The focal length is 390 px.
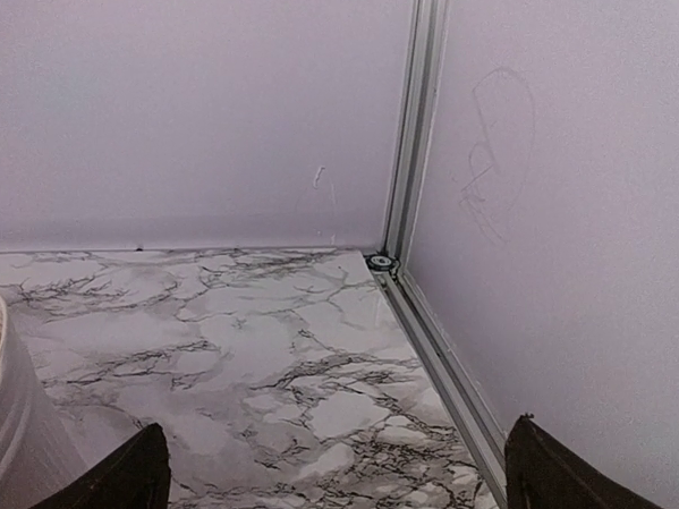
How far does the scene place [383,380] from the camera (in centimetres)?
29.8

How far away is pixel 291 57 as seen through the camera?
0.414m

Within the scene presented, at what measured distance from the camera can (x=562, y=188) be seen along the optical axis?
248 millimetres

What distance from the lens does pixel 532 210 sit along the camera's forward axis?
0.930 feet

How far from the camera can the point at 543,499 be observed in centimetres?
7.5

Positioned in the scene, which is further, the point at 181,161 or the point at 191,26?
the point at 181,161

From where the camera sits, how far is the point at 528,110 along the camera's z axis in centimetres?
27.7

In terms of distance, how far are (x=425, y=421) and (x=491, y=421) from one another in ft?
0.305

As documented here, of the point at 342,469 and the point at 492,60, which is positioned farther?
the point at 492,60

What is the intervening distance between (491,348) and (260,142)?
13.56 inches

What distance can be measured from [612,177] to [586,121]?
0.147ft

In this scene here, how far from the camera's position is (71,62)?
13.89 inches

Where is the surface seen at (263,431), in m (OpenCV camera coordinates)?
(-0.051, 0.119, 0.242)

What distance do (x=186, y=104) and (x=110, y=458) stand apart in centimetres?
42.7

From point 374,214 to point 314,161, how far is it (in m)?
0.112

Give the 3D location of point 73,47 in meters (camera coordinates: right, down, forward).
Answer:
(-0.316, -0.247, 0.344)

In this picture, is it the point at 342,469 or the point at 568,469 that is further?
the point at 342,469

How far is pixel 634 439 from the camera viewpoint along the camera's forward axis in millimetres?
171

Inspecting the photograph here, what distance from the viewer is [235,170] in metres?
0.463

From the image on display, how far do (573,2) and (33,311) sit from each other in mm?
544

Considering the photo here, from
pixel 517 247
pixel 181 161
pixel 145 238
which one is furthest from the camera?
pixel 145 238

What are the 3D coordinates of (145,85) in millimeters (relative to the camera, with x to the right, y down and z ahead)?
(-227, -198, 391)

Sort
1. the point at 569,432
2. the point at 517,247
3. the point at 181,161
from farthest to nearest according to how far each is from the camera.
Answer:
the point at 181,161 → the point at 517,247 → the point at 569,432
